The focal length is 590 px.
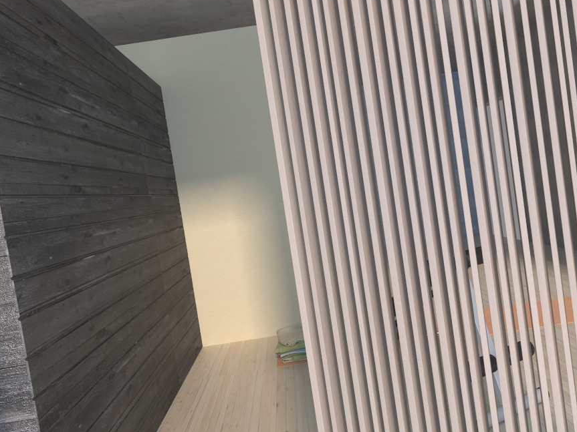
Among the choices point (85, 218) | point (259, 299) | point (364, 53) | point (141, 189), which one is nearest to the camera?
point (364, 53)

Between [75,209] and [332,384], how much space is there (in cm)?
153

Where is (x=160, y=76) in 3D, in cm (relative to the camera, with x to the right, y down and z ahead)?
(-103, -112, 479)

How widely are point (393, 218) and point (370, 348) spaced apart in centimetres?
30

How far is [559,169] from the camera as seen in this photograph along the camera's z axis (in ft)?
4.25

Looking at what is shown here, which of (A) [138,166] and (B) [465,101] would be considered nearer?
(B) [465,101]

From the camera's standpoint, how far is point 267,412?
10.3 feet

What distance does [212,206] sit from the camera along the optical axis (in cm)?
483

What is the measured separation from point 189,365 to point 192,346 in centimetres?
25

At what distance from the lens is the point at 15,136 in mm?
1986

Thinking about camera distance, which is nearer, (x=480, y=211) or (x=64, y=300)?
(x=480, y=211)

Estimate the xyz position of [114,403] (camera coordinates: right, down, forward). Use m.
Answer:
(-0.75, 0.81, 2.54)

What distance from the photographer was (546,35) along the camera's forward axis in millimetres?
1317

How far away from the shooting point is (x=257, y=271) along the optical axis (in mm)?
4851

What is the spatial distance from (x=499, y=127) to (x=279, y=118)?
0.48 metres

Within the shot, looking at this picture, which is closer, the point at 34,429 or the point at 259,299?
the point at 34,429

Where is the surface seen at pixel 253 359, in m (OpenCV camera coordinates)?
(-0.25, 1.03, 4.25)

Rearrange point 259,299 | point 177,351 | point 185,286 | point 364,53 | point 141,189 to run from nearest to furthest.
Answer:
point 364,53 → point 141,189 → point 177,351 → point 185,286 → point 259,299

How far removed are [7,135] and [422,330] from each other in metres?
1.44

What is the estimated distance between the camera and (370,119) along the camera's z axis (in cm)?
129

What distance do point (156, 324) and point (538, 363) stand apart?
255 centimetres

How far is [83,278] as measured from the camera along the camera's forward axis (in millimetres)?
2407

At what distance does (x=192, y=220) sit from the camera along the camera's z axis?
4832 millimetres
